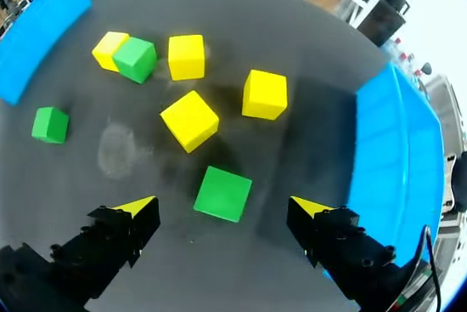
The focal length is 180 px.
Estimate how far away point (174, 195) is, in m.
0.128
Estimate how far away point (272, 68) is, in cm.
17.1
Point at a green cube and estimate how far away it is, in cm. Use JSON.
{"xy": [222, 194], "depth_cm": 10.4}
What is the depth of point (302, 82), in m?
0.172
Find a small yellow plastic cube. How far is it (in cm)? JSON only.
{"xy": [187, 49], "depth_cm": 13.2}
